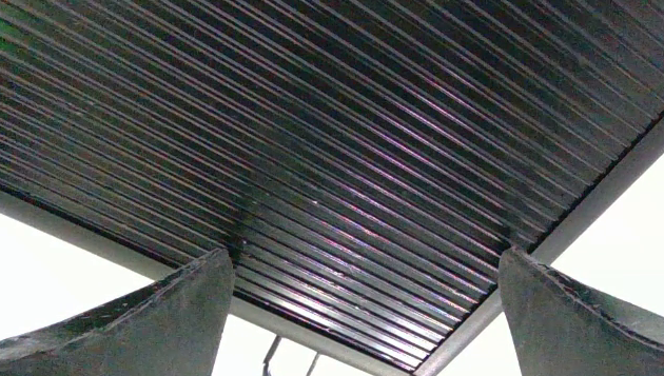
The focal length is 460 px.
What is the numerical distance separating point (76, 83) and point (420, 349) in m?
0.140

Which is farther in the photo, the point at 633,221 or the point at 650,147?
the point at 633,221

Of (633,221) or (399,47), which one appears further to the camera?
(633,221)

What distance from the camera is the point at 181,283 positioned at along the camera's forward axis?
113 millimetres

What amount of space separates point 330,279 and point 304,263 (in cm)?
1.1

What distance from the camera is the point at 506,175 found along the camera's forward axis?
0.131 m

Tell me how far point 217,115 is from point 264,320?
7.7cm

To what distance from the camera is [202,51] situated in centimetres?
12.2

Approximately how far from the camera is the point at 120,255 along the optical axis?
155 mm

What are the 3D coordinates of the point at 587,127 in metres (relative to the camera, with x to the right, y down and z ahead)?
(0.072, -0.017, 0.122)

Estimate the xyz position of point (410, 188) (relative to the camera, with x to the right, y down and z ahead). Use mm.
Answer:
(24, 0, 135)

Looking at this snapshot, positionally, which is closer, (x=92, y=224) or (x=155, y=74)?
(x=155, y=74)

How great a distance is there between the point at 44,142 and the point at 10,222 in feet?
0.415

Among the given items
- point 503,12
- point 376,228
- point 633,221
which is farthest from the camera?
point 633,221

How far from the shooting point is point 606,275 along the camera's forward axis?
0.726ft

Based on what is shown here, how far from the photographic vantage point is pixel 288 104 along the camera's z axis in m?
0.127

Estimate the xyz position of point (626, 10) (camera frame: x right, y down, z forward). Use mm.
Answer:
(73, -44, 108)

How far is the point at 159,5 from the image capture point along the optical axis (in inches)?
4.62

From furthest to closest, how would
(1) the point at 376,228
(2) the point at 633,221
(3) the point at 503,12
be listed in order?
(2) the point at 633,221
(1) the point at 376,228
(3) the point at 503,12

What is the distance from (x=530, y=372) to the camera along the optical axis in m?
0.115

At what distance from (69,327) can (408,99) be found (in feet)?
0.307

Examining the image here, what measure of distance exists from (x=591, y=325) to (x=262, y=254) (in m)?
0.100

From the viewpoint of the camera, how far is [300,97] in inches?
4.95
